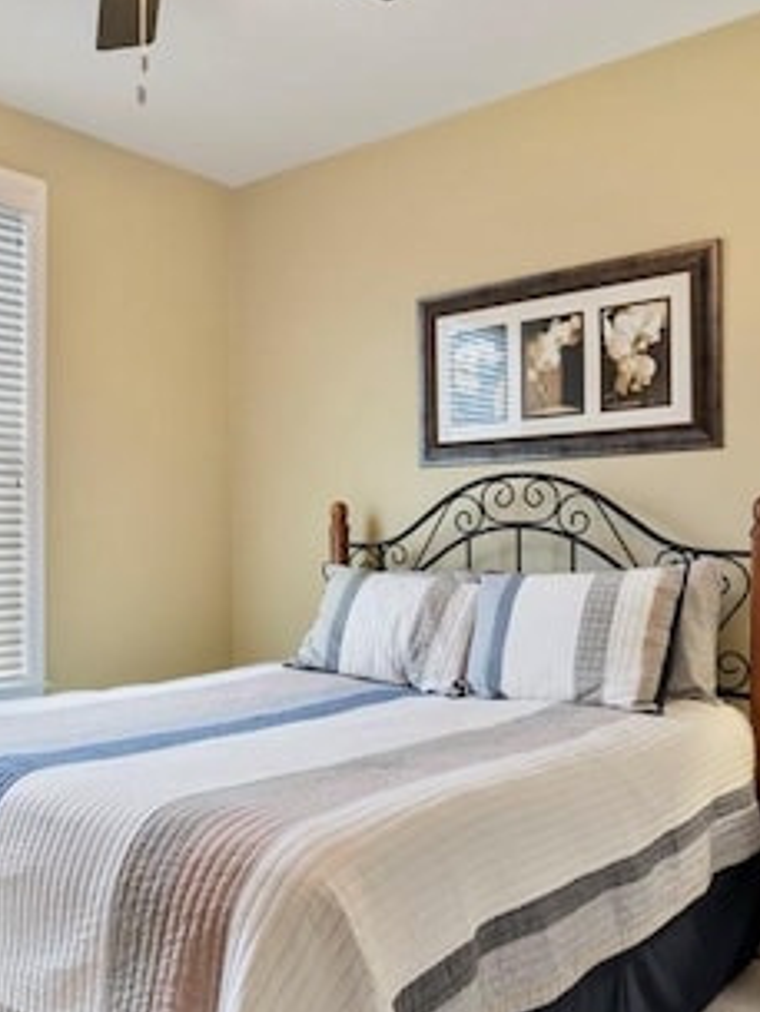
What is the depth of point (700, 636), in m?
2.773
